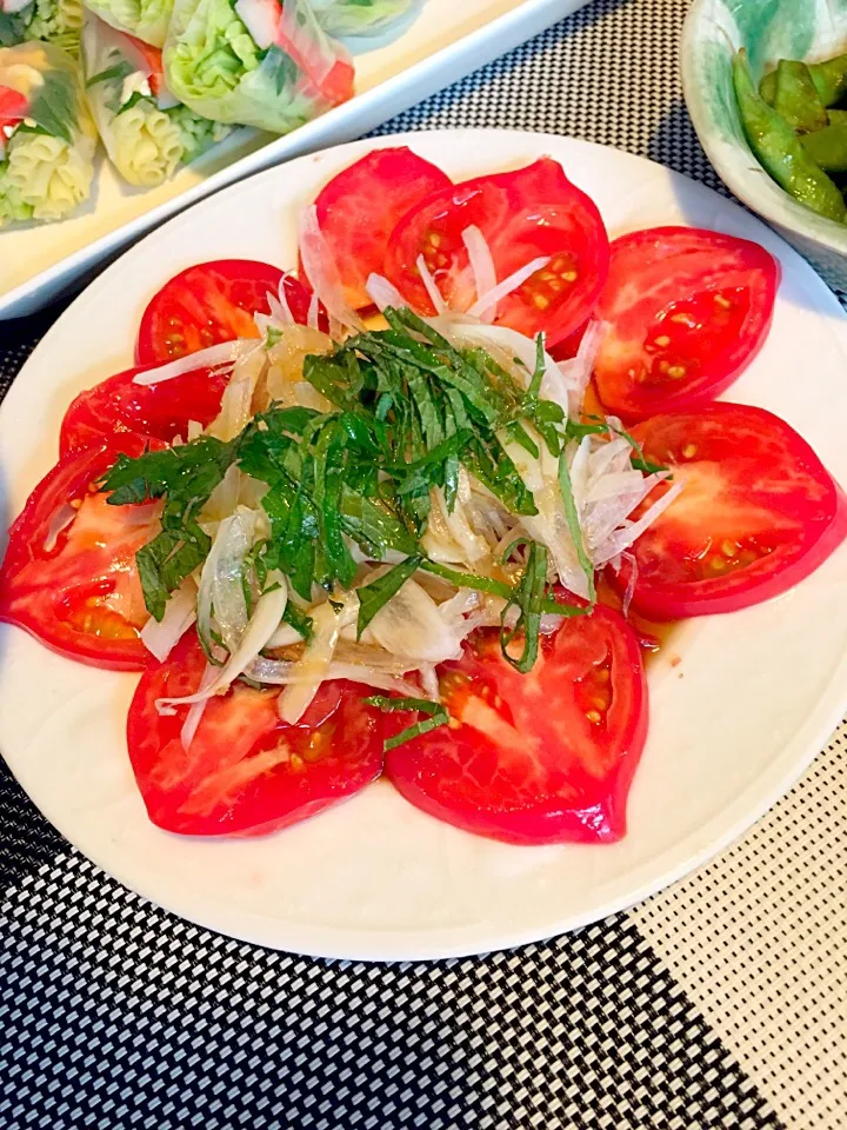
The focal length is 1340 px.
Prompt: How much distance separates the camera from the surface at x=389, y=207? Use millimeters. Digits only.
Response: 421

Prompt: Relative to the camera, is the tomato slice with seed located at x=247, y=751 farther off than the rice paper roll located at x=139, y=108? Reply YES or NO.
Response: NO

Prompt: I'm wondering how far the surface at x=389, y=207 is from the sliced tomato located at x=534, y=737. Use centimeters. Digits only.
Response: 17.9

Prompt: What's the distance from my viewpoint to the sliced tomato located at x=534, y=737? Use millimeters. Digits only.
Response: 343

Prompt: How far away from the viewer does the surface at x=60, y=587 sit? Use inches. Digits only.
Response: 14.7

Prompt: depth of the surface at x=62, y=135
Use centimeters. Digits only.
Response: 45.9

